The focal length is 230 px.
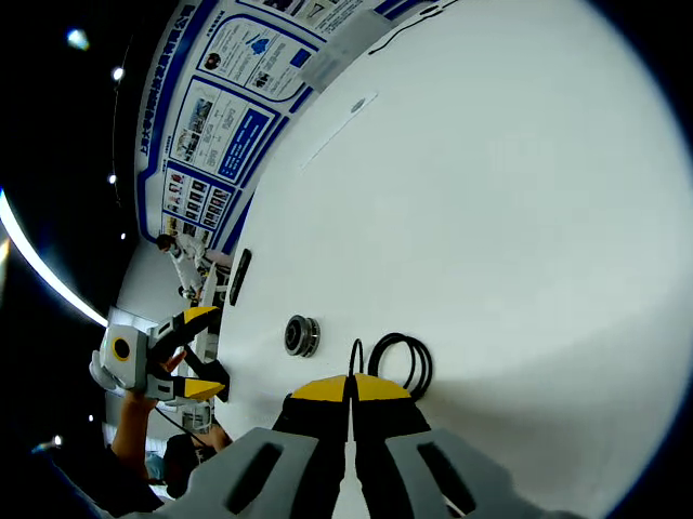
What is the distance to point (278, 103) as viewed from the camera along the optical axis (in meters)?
1.63

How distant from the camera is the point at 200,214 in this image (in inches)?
106.54

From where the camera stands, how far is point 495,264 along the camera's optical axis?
108mm

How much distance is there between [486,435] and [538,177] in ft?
0.48

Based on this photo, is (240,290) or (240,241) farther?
(240,241)

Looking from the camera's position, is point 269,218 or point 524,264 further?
point 269,218

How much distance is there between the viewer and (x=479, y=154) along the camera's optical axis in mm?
133

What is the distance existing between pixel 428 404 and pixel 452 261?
87 mm

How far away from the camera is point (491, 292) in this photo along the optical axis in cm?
10.5

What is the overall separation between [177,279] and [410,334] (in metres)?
4.48

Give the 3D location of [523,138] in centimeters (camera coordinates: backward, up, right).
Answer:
(-10.4, 8.8, 11.8)

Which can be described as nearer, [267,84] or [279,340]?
[279,340]

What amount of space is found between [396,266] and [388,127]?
192mm

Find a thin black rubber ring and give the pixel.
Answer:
(355,357)

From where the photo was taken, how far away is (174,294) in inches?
125.18

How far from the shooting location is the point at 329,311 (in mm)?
213

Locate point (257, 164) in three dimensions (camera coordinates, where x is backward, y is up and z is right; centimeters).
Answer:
(-220.8, 114.6, -104.0)

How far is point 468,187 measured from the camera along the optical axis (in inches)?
5.31
